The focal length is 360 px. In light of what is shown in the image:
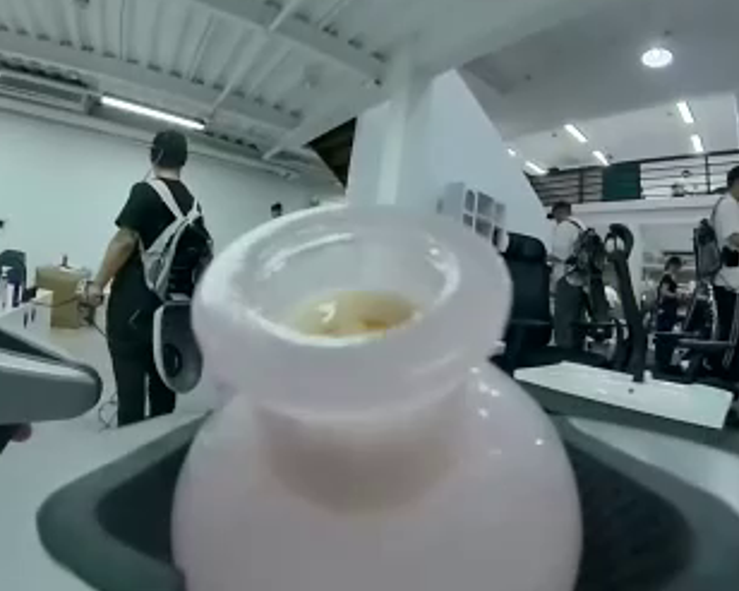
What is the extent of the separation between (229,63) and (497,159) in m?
3.385

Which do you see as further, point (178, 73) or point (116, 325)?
point (178, 73)

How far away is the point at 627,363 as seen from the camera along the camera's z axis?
4.626ft

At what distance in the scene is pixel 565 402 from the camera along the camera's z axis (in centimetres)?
111.9

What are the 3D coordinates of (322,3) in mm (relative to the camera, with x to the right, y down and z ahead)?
(-346, -1981, 2002)

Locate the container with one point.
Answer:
(370, 476)

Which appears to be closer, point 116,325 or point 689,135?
point 116,325

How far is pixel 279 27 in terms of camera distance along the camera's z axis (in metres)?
2.097

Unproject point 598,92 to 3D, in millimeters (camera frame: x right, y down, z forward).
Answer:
(4343, -3736, 5420)

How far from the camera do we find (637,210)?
528.3cm

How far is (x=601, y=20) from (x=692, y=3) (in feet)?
4.582

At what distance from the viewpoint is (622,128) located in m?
5.756

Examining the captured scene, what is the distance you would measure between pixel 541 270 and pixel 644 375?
1102 millimetres

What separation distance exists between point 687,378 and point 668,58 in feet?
18.488

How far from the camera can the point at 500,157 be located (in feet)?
14.303

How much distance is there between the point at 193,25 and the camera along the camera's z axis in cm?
231.6

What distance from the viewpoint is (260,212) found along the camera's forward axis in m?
5.331

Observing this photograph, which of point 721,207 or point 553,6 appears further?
point 721,207
